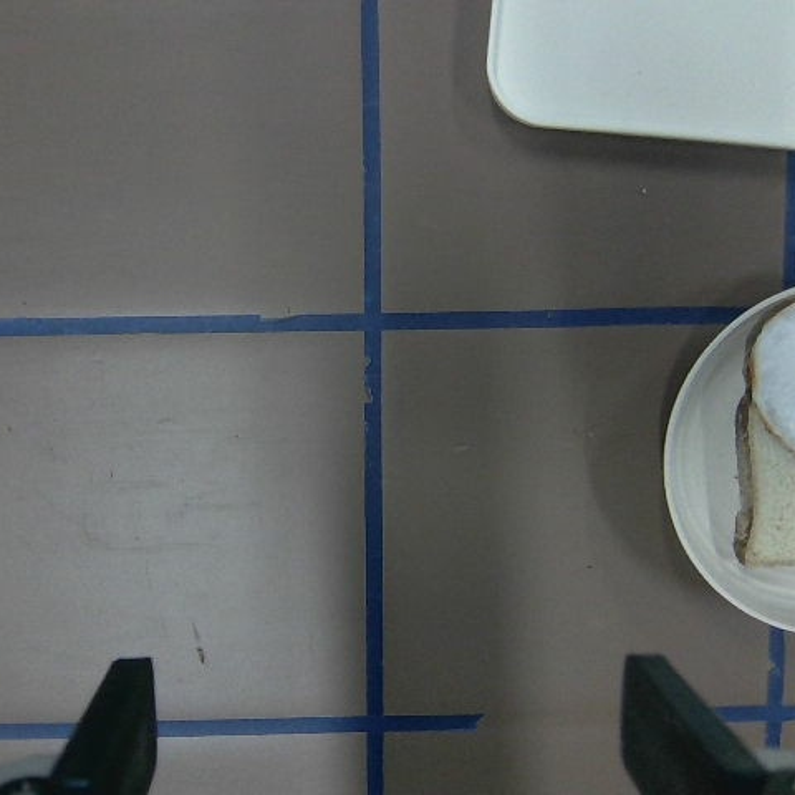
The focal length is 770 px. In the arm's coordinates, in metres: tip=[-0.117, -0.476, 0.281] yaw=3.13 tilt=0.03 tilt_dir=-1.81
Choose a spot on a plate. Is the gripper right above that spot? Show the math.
Plate: at (790, 597)
Where the gripper would land: (340, 461)
Error right in the picture ≈ 0.263 m
Error up in the picture ≈ -0.081 m
Picture right, in the arm's axes = (cos(yaw), sin(yaw)) = (cos(3.13), sin(3.13)) = (-1.000, 0.012)
Picture up, in the arm's axes = (-sin(yaw), cos(yaw)) = (-0.012, -1.000)
Move = error right * picture right + error up * picture up = 0.263 * (-1.000, 0.012) + (-0.081) * (-0.012, -1.000) = (-0.262, 0.084) m
Target = tip + move = (-0.117, -0.476) + (-0.262, 0.084) = (-0.379, -0.392) m
Distance to move = sqrt((-0.262)^2 + 0.084^2) = 0.275 m
Lined up (within 0.02 m)? 0.275 >= 0.02, so no
